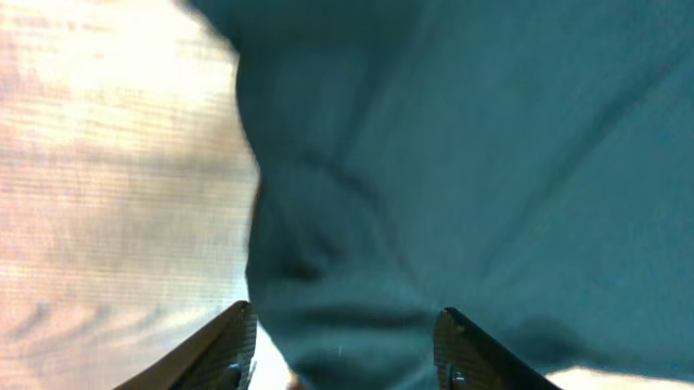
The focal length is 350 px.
How far off is the dark fabric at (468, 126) from whoever took this picture? Reply in plain English. The distance between the lens and the dark fabric is 18.7 centimetres.
right of the claw: the dark fabric? Yes.
Self-check: in my camera frame, up or down to aim at the dark fabric? Reply in plain English. As shown by the wrist cam, the gripper reaches the dark fabric in aim by moving up.
